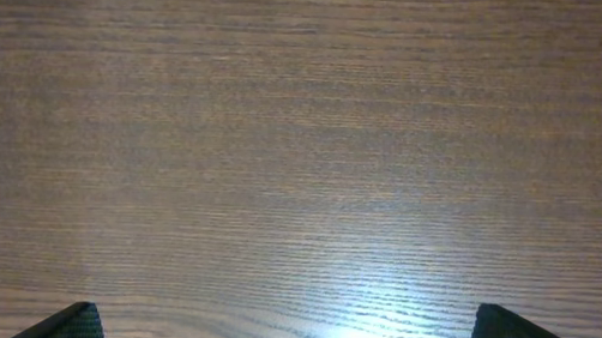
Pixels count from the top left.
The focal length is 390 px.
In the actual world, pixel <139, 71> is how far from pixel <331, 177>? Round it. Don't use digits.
Five inches.
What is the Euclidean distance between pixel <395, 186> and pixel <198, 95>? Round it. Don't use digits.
Five inches.
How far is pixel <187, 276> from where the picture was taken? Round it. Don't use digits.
Nine inches.
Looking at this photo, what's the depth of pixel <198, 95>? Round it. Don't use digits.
Eight inches.
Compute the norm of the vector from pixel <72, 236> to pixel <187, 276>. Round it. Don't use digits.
Three inches.
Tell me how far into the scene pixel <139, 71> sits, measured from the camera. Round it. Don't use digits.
Eight inches.
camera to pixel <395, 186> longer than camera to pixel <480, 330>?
Yep.
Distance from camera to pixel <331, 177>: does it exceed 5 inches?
Yep.
